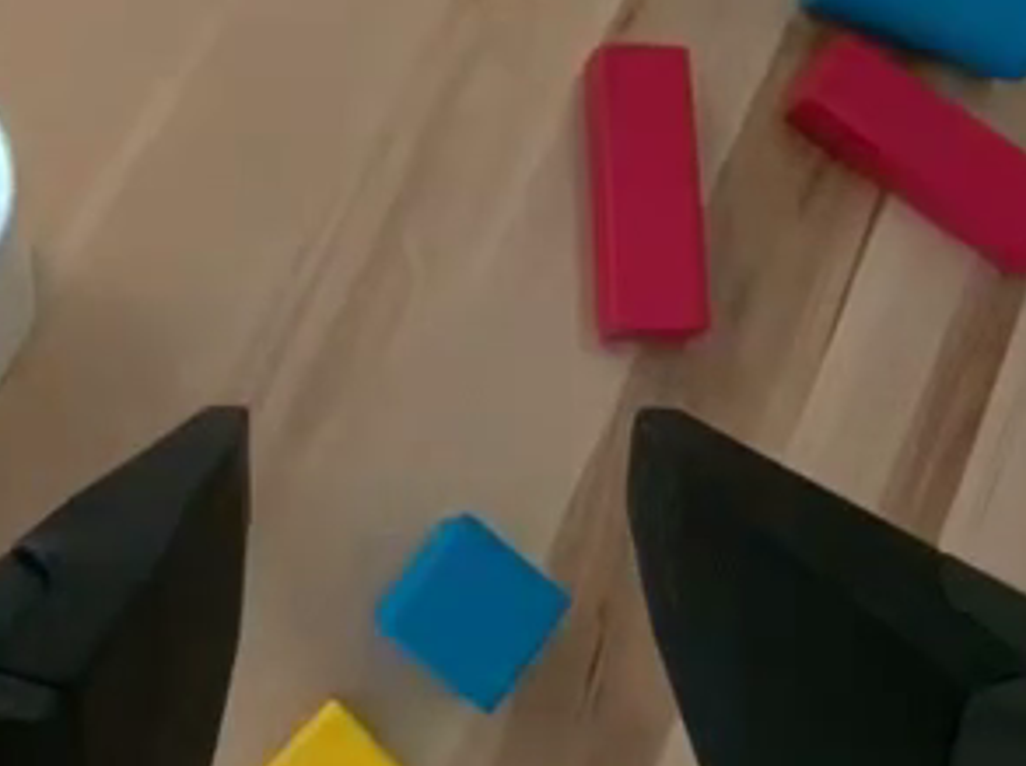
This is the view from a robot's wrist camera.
width (the blue block seen at x=474, y=606): 3.2 cm
